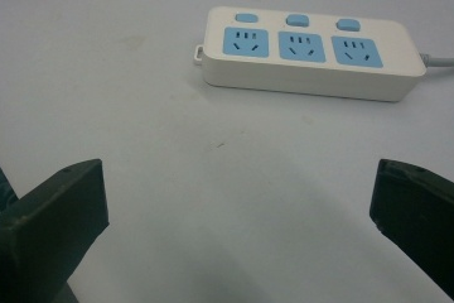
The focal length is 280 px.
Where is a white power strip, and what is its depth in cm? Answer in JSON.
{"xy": [310, 53], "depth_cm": 20.3}
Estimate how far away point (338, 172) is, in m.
0.182
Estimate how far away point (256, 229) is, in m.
0.160
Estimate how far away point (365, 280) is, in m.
0.147
